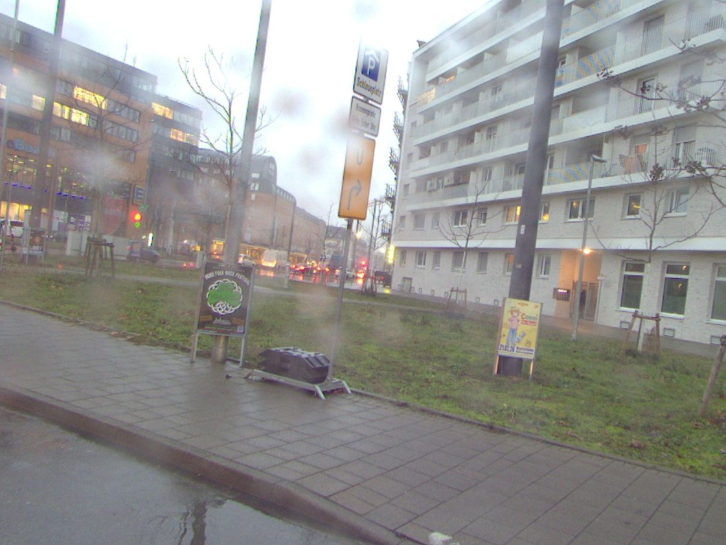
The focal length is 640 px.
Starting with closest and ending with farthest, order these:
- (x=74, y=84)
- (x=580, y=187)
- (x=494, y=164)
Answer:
1. (x=74, y=84)
2. (x=580, y=187)
3. (x=494, y=164)

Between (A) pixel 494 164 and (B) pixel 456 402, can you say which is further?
(A) pixel 494 164

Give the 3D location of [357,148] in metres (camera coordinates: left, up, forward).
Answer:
(0.04, 1.31, 7.06)

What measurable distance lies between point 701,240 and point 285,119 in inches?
956

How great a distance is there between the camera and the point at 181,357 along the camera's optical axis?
855 centimetres

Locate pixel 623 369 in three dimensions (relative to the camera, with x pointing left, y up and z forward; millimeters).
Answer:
(-4995, -1788, 11848)

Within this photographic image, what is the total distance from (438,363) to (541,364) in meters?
2.27

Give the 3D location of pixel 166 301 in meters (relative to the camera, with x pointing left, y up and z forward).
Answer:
(4.71, -0.69, 15.90)

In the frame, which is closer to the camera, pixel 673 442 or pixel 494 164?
pixel 673 442

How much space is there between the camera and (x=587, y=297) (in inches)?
1368

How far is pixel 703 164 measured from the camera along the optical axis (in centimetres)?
647

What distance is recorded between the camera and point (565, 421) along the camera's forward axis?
7.20m

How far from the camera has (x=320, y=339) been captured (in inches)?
492

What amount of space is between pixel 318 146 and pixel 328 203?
61cm

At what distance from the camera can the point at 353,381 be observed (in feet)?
27.1

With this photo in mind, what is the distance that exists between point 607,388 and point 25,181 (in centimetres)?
1486

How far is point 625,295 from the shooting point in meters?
31.4

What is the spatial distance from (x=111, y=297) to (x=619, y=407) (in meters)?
11.7

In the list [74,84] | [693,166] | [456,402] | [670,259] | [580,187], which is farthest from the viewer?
[580,187]

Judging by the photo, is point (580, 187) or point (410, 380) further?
point (580, 187)

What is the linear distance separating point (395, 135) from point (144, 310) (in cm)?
790

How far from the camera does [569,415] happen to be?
23.8ft

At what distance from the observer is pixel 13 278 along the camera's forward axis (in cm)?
1720
